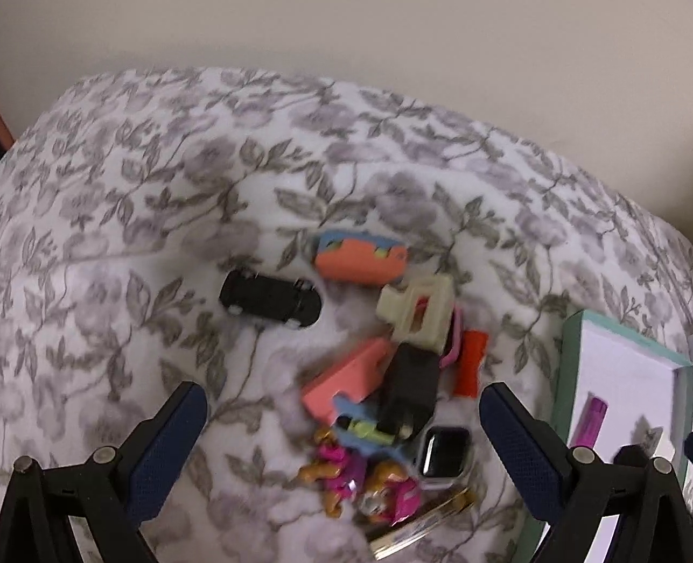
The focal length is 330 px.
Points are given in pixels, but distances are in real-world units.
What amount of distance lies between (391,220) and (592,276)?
0.23 m

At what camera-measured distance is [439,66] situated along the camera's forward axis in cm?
35.0

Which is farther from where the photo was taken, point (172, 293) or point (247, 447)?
point (172, 293)

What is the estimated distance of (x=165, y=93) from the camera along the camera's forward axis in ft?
1.25

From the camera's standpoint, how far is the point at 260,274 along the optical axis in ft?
0.79

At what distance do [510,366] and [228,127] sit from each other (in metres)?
0.39

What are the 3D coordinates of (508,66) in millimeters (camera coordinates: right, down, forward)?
(204, -271, 315)

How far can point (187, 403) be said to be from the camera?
3.68 inches

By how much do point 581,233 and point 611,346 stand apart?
136 mm

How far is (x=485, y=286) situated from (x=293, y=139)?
0.25 meters

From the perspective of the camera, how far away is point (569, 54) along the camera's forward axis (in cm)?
26.3

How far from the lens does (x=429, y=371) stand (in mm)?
199

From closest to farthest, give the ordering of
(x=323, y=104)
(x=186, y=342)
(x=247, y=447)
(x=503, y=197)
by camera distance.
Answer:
1. (x=247, y=447)
2. (x=186, y=342)
3. (x=503, y=197)
4. (x=323, y=104)

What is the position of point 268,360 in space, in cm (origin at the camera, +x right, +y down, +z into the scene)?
(-5.7, 5.8, 23.5)

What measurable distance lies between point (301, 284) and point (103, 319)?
18.4 centimetres

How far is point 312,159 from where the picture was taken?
0.33m

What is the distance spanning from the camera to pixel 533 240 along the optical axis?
298 mm

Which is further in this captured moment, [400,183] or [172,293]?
[400,183]

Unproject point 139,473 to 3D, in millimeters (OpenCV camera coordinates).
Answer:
(-52, 47, 60)

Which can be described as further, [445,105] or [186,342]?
[445,105]

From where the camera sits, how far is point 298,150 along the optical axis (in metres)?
0.33

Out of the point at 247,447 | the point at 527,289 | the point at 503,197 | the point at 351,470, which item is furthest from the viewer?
the point at 503,197

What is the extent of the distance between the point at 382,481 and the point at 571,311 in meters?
0.24
